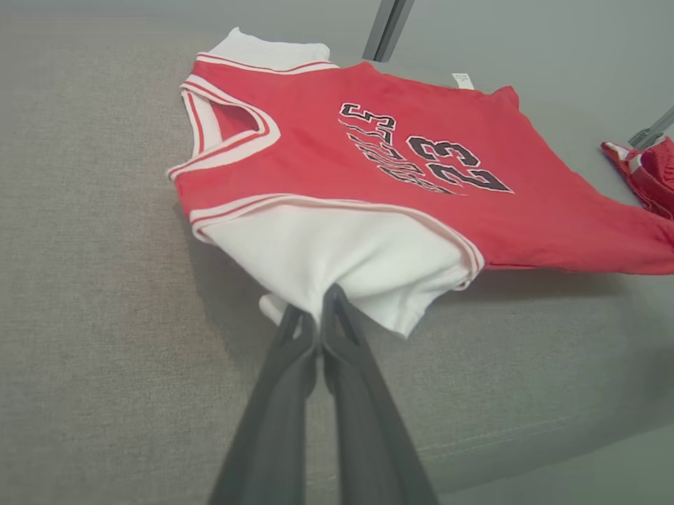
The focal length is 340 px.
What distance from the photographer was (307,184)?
232 mm

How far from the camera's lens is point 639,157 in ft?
1.515

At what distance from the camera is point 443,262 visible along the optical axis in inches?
6.47

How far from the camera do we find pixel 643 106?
1041 millimetres

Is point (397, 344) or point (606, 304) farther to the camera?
point (606, 304)

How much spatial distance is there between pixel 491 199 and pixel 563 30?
784 millimetres

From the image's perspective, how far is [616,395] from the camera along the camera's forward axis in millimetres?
282

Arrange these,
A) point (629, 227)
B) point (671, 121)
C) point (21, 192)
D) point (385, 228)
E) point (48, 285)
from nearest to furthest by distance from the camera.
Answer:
point (385, 228) < point (48, 285) < point (21, 192) < point (629, 227) < point (671, 121)

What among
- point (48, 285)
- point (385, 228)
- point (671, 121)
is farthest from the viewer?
point (671, 121)

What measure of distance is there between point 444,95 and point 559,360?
328 mm

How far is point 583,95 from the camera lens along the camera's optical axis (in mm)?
978

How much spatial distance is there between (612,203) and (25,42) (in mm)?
599

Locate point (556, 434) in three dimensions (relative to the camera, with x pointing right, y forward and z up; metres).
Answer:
(0.164, 0.251, -0.137)

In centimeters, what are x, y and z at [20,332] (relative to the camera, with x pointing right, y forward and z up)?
(-17.5, 17.6, -4.4)

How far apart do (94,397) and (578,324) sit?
0.372 metres

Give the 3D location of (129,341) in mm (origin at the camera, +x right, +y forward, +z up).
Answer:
(-120, 191, -52)

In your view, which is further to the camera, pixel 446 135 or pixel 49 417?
pixel 446 135

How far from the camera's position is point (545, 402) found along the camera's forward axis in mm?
258

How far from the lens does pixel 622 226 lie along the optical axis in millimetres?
321

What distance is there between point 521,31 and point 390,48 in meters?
0.306

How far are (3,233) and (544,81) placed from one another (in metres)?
1.129

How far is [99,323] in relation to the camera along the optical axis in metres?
0.191
